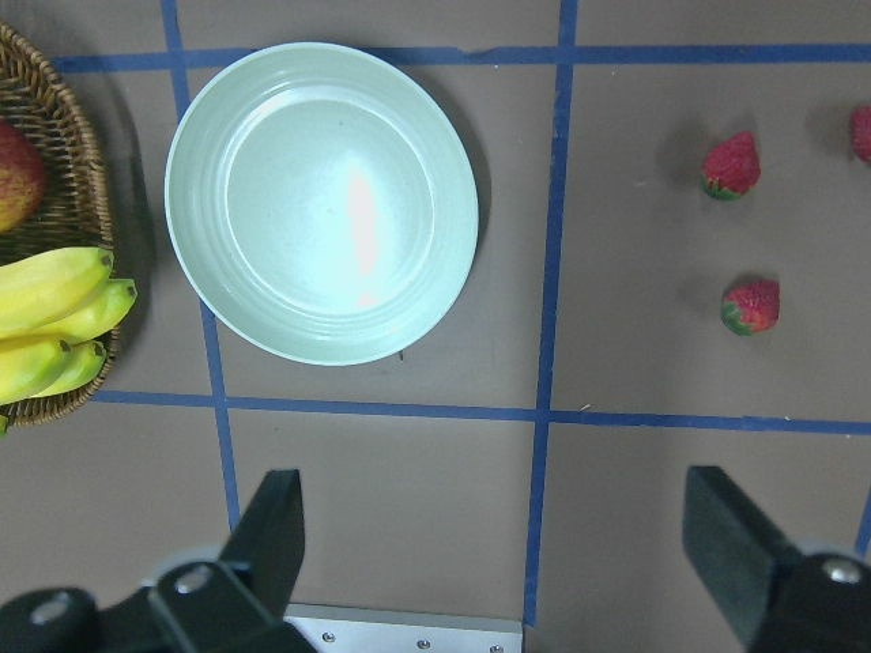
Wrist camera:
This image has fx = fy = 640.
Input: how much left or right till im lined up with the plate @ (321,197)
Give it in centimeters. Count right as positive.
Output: -9.7
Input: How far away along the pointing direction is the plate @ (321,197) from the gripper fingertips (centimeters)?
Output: 26.3
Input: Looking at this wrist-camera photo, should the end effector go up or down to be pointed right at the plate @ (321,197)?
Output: up
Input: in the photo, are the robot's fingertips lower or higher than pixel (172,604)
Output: higher
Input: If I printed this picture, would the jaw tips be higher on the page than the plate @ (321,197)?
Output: no
